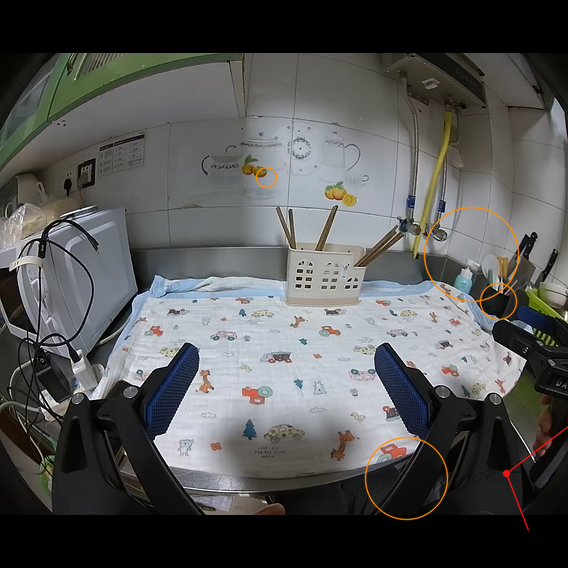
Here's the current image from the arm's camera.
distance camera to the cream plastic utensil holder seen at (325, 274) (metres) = 0.505
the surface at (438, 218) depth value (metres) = 0.596
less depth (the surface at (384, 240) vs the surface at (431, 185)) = surface at (384, 240)
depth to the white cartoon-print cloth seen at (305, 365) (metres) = 0.358
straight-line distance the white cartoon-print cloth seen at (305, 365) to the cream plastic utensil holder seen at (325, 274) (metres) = 0.225
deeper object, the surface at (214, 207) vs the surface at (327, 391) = surface at (214, 207)
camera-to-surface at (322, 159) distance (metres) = 0.519
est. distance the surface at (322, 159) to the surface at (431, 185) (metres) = 0.365
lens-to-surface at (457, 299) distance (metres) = 0.561
